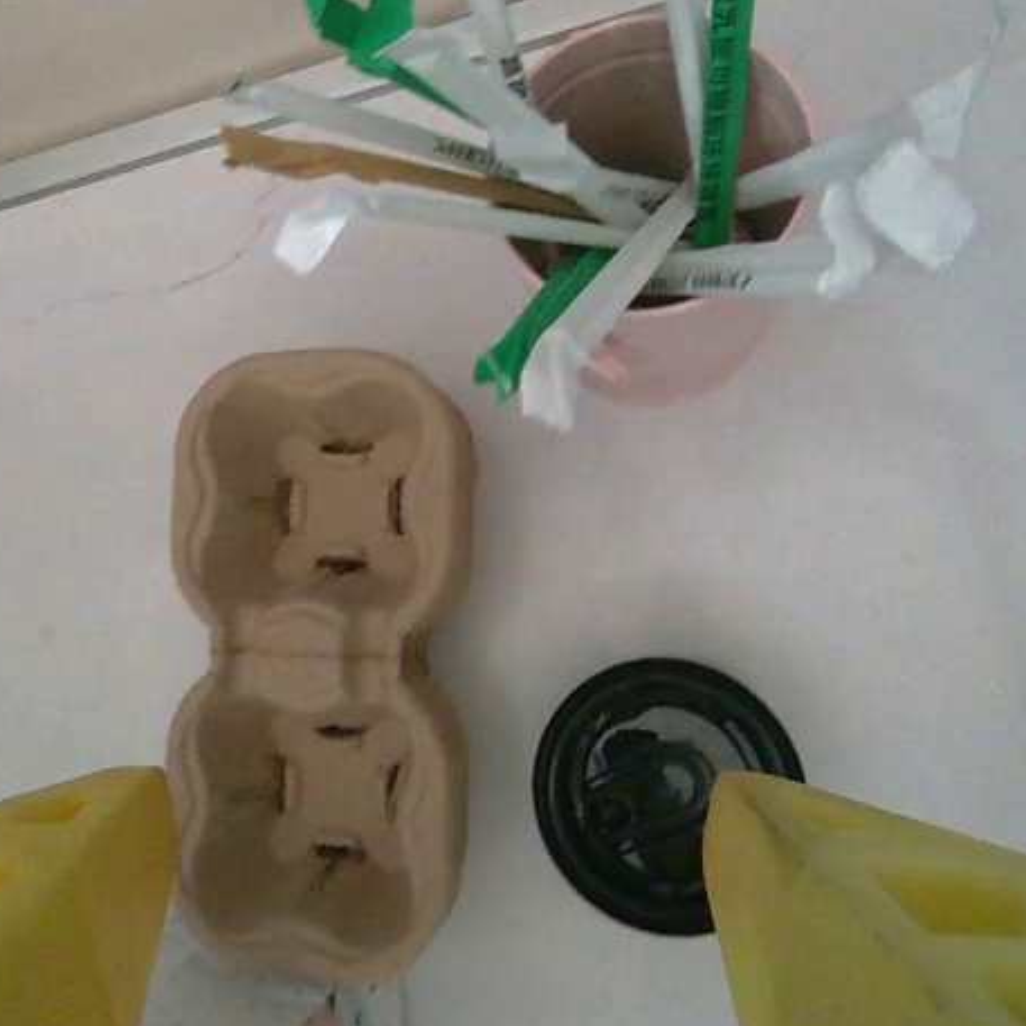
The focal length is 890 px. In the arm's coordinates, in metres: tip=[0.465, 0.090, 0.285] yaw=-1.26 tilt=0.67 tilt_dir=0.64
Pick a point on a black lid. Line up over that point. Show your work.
Black lid: at (636, 748)
Where the gripper would land: (597, 692)
Gap right in the picture ~ 0.012 m
Gap up in the picture ~ -0.021 m
Picture right, in the arm's axes = (cos(yaw), sin(yaw)) = (cos(-1.26), sin(-1.26)) = (0.306, -0.952)
Picture up, in the arm's axes = (-sin(yaw), cos(yaw)) = (0.952, 0.306)
Move = gap right * picture right + gap up * picture up = 0.012 * (0.306, -0.952) + (-0.021) * (0.952, 0.306) = (-0.016, -0.018) m
Target = tip + move = (0.465, 0.090) + (-0.016, -0.018) = (0.449, 0.072) m
Distance to move = sqrt((-0.016)**2 + (-0.018)**2) = 0.024 m
Lined up before the move (within 0.02 m)? 0.024 >= 0.02, so no
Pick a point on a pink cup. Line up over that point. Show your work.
Pink cup: at (605, 81)
Where the gripper would land: (597, 692)
Gap right in the picture ~ 0.013 m
Gap up in the picture ~ 0.197 m
Picture right, in the arm's axes = (cos(yaw), sin(yaw)) = (cos(-1.26), sin(-1.26)) = (0.306, -0.952)
Picture up, in the arm's axes = (-sin(yaw), cos(yaw)) = (0.952, 0.306)
Move = gap right * picture right + gap up * picture up = 0.013 * (0.306, -0.952) + 0.197 * (0.952, 0.306) = (0.192, 0.048) m
Target = tip + move = (0.465, 0.090) + (0.192, 0.048) = (0.657, 0.138) m
Distance to move = sqrt(0.192**2 + 0.048**2) = 0.198 m
Lined up before the move (within 0.02 m)? 0.198 >= 0.02, so no
